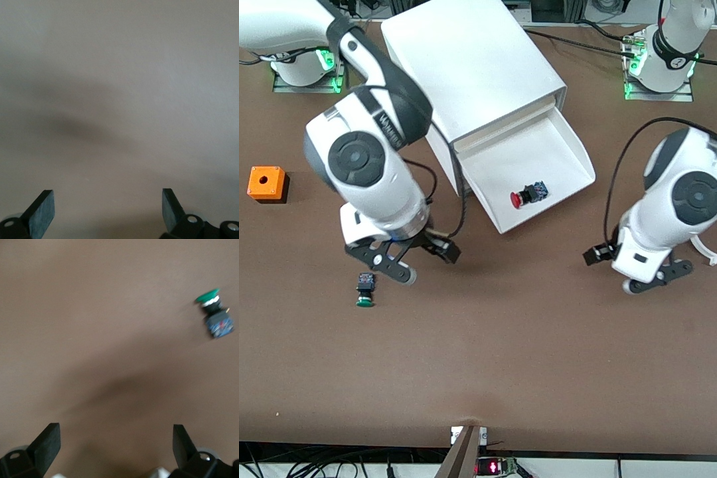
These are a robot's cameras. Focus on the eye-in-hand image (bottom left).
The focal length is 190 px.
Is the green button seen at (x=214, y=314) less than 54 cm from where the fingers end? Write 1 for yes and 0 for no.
1
